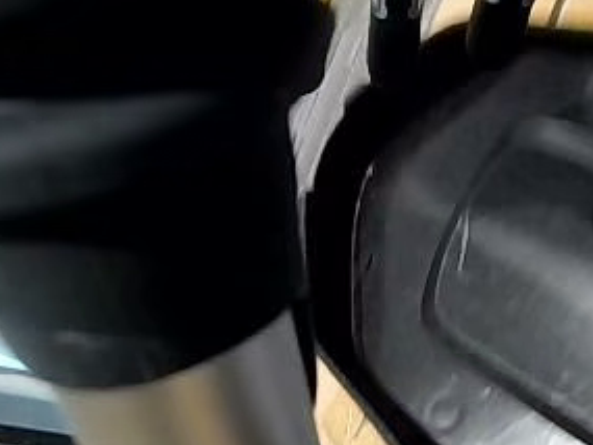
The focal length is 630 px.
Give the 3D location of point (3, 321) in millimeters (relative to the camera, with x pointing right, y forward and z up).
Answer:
(-36, 81, -12)

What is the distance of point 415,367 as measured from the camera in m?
0.201

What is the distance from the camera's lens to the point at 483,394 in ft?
0.571

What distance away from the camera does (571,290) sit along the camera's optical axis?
0.526 ft

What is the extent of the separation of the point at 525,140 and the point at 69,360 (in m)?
0.142

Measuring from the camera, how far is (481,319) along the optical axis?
0.599 ft

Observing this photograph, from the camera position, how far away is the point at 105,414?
0.302ft

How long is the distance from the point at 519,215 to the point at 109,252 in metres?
0.137

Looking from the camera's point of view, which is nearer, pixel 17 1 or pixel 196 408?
pixel 17 1

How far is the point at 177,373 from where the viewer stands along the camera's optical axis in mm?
88

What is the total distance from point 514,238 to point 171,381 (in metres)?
0.122

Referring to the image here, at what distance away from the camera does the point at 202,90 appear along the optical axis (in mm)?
63

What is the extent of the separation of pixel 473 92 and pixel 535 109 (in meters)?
0.028

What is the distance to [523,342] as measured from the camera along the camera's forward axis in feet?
0.553

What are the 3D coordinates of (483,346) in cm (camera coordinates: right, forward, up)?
(5.3, 17.9, -3.5)

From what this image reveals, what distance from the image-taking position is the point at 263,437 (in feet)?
0.331

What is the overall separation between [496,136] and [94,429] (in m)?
0.143

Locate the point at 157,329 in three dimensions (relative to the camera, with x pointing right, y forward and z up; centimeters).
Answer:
(-1.8, 8.2, -1.3)
